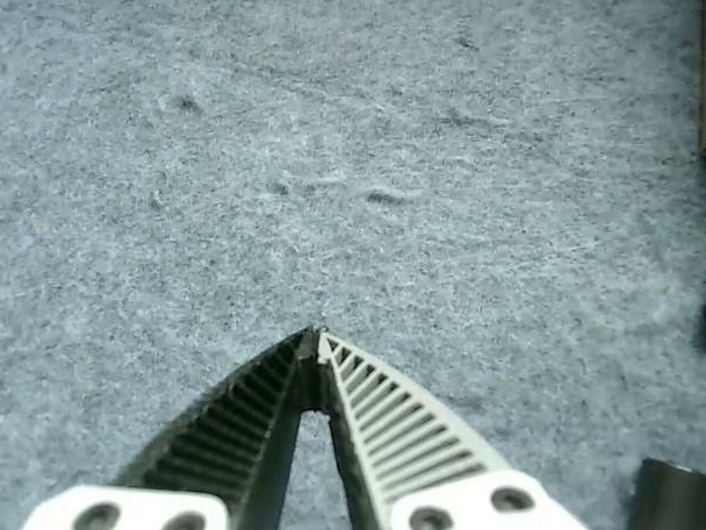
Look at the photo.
Guess how far the surface at x=380, y=355 is from the lens.
1. 16.3cm 2. 24.6cm
-> 1.
how far away is the surface at x=380, y=355 from the surface at x=93, y=502
1. 20.5cm 2. 10.1cm
-> 2.
I want to know how far the surface at x=606, y=475 is from the camera.
1. 14.7cm 2. 9.2cm
-> 1.
Report the depth value at the surface at x=93, y=502.
1. 11.6cm 2. 7.3cm
-> 2.
